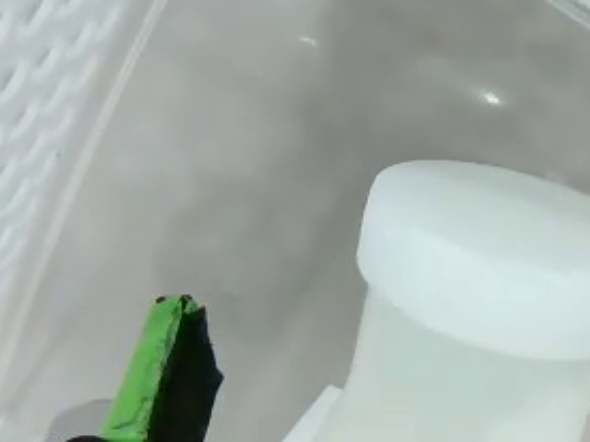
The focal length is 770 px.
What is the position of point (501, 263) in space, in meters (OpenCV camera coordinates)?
(0.030, 0.007, 0.111)

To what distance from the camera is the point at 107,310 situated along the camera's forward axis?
18.6cm

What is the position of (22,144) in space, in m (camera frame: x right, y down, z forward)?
(-0.048, -0.012, 0.129)

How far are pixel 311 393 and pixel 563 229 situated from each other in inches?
3.73

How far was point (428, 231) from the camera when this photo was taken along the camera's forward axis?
11.5 centimetres

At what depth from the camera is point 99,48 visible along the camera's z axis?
13.5cm

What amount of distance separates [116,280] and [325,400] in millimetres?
60

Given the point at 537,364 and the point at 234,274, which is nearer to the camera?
the point at 537,364

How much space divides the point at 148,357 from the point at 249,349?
0.215 feet

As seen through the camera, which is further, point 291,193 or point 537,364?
point 291,193

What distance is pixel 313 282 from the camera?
17.5cm

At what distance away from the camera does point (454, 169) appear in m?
0.13

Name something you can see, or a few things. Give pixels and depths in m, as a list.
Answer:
- flask [479,323]: 0.113 m

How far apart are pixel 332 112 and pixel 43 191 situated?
6.3cm

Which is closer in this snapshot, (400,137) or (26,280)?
(400,137)

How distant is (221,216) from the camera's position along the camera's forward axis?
16.8cm

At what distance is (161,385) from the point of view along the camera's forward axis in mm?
117

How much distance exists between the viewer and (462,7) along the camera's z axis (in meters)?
0.14
